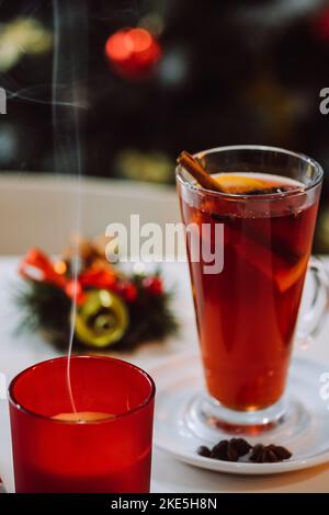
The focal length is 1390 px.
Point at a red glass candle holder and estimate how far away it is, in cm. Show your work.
Location: (82, 439)
Edge pixels: (11, 430), (151, 423)
Span in the image = sqrt((151 - 11)^2 + (430 - 423)^2) = 140 px
Real span: about 6.9 cm
Depth = focal length * real span / span in the image = 1390 * 6.9 / 140 = 68.5 cm
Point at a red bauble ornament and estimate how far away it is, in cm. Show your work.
Location: (133, 52)
Edge pixels: (105, 48), (160, 55)
Span in the image = sqrt((160 - 105)^2 + (55 - 48)^2) = 55 px
Real span: about 6.0 cm
Depth = focal length * real span / span in the image = 1390 * 6.0 / 55 = 151.6 cm
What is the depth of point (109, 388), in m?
0.71
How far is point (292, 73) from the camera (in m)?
1.52
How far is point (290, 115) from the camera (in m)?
1.55
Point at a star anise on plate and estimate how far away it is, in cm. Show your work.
Location: (226, 449)
Edge pixels: (197, 453), (250, 446)
Span in the image = sqrt((250 - 197)^2 + (453 - 446)^2) = 53 px
Real span: about 2.9 cm
Depth = focal length * real span / span in the image = 1390 * 2.9 / 53 = 76.1 cm
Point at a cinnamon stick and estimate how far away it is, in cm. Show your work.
Location: (199, 172)
Edge pixels: (180, 155), (225, 192)
Span in the image = sqrt((225 - 180)^2 + (192 - 155)^2) = 58 px
Real span: about 3.3 cm
Depth = focal length * real span / span in the image = 1390 * 3.3 / 58 = 79.1 cm
